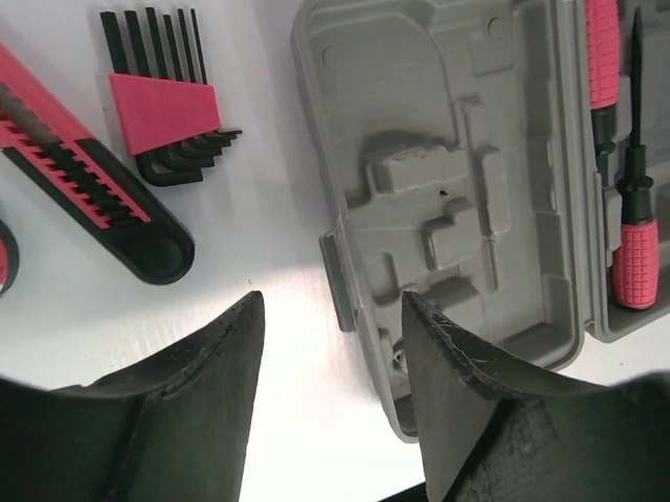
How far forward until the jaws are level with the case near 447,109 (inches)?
I'd say 3.5 inches.
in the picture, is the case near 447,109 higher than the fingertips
Yes.
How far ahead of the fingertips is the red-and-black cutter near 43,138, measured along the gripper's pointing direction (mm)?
Looks like 34 millimetres.
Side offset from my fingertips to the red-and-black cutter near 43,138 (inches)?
Just about 3.8 inches to the left.
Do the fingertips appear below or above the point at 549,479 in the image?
In the image, the fingertips are above the point at 549,479.
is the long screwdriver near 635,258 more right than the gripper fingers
Yes.
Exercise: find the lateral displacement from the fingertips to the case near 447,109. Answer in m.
It comes to 0.053 metres to the right.
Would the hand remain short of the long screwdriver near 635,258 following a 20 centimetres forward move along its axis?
No.
